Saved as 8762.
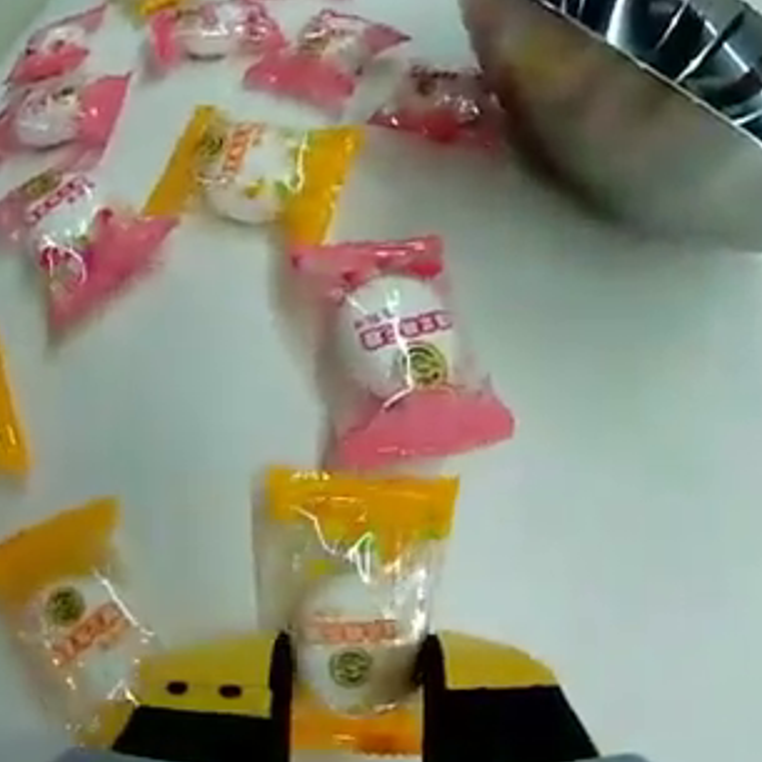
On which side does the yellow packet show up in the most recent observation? left
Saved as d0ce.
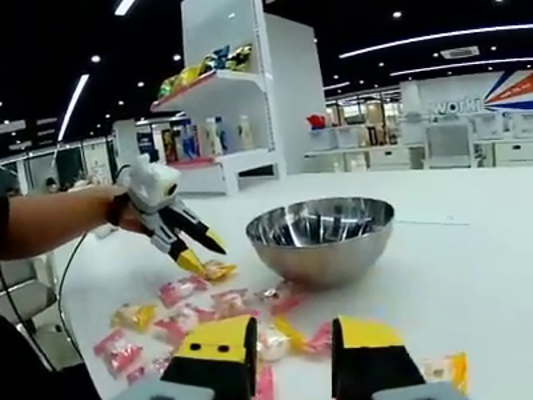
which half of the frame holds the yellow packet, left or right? right
